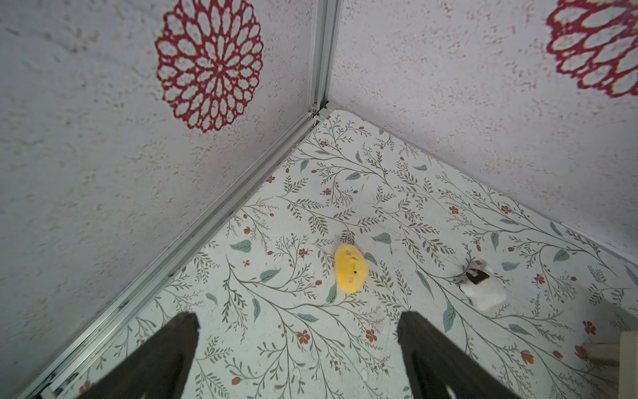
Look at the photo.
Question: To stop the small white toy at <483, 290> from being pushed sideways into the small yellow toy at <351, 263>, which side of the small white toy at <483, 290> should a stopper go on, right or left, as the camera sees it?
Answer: left

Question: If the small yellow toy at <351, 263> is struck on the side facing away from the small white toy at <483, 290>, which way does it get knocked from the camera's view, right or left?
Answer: right

